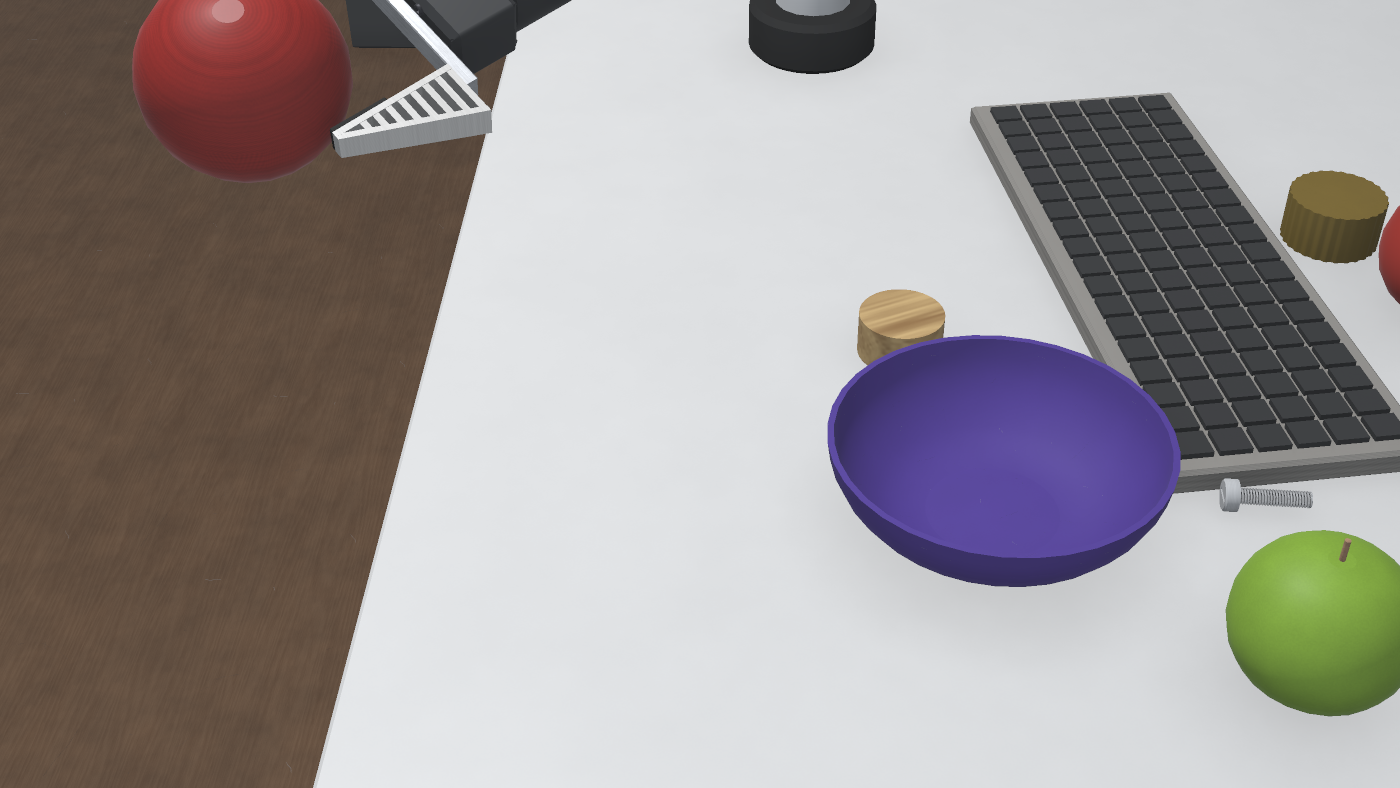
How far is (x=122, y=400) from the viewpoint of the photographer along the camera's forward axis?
1.96 meters

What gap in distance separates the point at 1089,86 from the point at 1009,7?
0.12m

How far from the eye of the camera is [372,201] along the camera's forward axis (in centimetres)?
229.3

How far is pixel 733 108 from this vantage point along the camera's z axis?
1.09 m

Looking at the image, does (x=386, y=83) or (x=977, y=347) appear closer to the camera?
(x=977, y=347)

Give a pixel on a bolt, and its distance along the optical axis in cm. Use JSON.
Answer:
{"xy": [1259, 496], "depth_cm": 77.8}

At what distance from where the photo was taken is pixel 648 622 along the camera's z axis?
732 mm

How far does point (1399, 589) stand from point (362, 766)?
16.13 inches

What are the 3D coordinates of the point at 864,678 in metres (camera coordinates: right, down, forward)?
(0.068, 0.118, 0.706)

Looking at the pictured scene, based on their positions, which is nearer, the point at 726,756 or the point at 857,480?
the point at 726,756

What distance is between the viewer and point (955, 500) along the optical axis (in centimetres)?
78.6

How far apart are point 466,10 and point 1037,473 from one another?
33.8cm

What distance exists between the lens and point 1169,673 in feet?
2.32

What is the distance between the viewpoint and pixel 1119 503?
0.77 metres

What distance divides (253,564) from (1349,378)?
3.949 ft

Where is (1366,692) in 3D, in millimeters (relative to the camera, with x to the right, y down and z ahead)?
(256, 115, 652)

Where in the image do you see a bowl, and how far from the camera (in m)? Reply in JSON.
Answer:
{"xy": [1002, 458], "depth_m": 0.809}

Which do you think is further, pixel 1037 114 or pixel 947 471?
pixel 1037 114

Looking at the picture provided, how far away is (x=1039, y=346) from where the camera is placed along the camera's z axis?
0.81 metres
